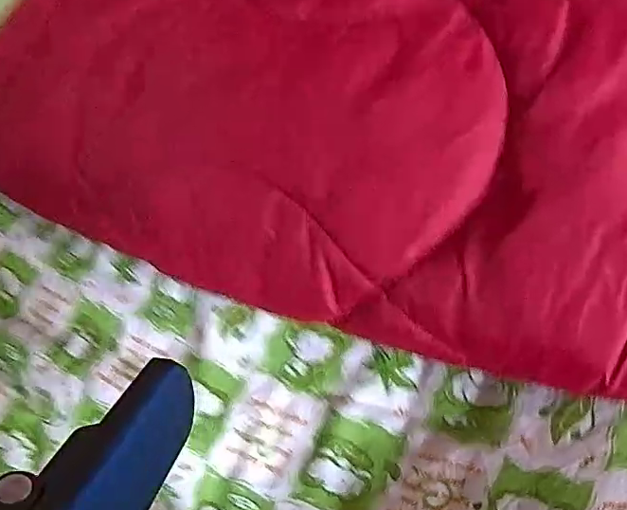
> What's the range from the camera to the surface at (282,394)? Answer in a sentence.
In camera coordinates, the surface at (282,394) has a depth of 26.6 centimeters.
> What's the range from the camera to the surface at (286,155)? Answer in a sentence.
In camera coordinates, the surface at (286,155) has a depth of 21.9 centimeters.
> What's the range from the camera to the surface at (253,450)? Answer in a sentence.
In camera coordinates, the surface at (253,450) has a depth of 25.9 centimeters.
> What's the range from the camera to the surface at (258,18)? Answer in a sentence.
In camera coordinates, the surface at (258,18) has a depth of 24.6 centimeters.
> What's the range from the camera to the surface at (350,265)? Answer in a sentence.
In camera coordinates, the surface at (350,265) has a depth of 21.5 centimeters.
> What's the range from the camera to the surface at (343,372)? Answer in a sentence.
In camera coordinates, the surface at (343,372) has a depth of 26.3 centimeters.
